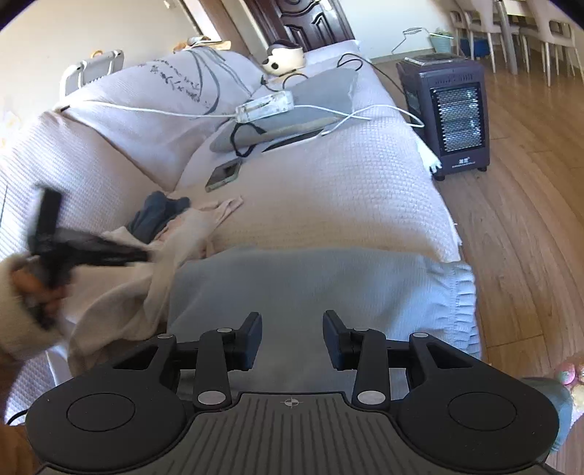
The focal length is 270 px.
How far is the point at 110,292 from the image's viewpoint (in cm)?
32.5

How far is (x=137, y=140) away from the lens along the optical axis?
65.8 cm

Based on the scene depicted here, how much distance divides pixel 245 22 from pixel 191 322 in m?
3.39

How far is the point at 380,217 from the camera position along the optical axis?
0.31 m

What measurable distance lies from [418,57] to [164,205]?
0.93 m

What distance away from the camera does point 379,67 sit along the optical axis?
2326 millimetres

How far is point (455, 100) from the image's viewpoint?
653 millimetres

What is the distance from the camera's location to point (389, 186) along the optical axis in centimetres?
33.9

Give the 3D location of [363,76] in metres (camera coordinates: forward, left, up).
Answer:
(0.809, -0.250, 0.632)

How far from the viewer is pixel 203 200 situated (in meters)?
0.55

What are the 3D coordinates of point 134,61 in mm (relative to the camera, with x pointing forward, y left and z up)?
(895, 760, 912)

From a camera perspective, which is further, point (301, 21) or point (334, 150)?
point (301, 21)

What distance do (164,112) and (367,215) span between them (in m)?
0.79

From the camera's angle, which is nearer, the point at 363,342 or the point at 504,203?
the point at 363,342

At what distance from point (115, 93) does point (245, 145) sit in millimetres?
539

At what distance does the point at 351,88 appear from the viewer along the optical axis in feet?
1.86

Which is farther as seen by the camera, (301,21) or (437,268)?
(301,21)

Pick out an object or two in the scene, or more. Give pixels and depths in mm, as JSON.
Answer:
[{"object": "panda toy", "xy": [285, 59], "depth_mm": 1304}, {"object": "sofa", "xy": [329, 183], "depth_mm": 383}, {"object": "phone", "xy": [223, 175], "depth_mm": 596}, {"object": "light blue-grey garment", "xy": [321, 285], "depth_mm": 259}, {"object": "dark heater", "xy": [449, 110], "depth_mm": 681}, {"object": "beige garment", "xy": [175, 249], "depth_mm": 369}]
